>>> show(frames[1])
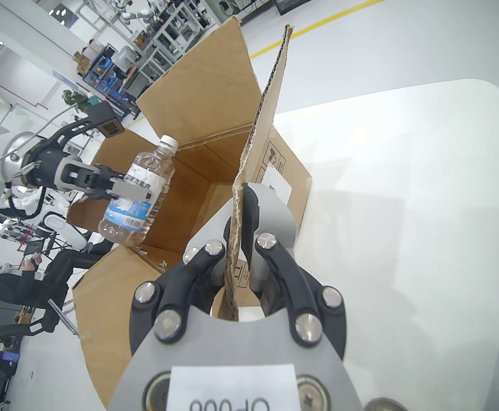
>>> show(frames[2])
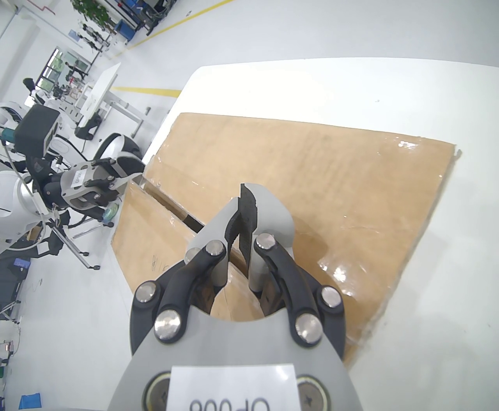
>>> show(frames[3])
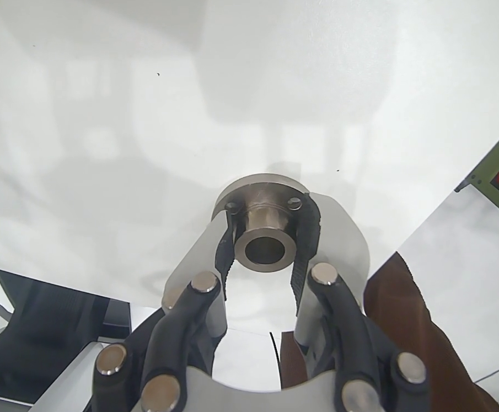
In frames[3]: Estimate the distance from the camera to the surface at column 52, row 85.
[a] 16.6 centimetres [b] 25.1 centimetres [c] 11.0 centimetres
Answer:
[c] 11.0 centimetres
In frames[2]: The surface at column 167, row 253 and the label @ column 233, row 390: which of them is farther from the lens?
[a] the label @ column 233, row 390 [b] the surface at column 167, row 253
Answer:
[b] the surface at column 167, row 253
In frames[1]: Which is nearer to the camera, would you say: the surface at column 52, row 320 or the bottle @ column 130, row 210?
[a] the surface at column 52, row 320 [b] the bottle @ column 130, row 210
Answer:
[b] the bottle @ column 130, row 210
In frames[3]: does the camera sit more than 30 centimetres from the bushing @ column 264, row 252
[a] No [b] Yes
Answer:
[a] No
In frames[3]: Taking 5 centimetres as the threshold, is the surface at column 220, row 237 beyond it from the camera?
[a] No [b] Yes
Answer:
[b] Yes
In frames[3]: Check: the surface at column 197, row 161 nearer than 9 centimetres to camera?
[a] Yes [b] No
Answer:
[b] No
